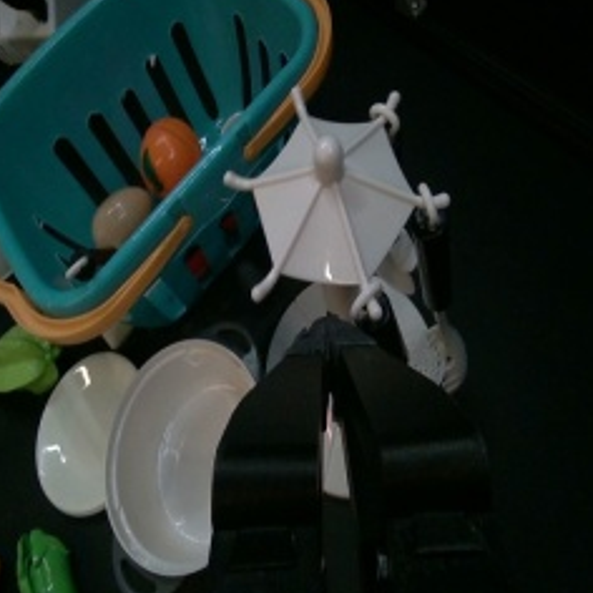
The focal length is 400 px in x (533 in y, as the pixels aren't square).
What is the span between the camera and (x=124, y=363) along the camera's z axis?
341 millimetres

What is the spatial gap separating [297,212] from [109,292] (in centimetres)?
14.4

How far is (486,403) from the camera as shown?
0.282 meters

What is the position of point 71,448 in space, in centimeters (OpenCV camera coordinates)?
(-18.5, 9.4, 33.0)

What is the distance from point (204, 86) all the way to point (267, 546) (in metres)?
0.376

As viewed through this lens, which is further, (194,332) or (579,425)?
(194,332)

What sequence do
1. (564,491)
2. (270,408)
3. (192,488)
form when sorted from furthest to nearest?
(192,488), (564,491), (270,408)

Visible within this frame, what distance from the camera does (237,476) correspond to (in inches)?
2.83

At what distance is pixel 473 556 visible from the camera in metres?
0.067

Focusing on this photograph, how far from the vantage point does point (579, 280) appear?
297 mm

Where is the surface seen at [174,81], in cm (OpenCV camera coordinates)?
(-11.4, -15.0, 36.7)

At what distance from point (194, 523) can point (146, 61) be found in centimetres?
29.2

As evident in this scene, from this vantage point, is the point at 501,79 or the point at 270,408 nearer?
the point at 270,408

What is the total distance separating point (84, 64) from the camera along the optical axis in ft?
1.045

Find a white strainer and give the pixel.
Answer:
(443, 358)

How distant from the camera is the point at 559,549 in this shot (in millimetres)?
246

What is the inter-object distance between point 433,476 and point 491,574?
1.4 cm

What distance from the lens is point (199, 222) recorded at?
10.02 inches
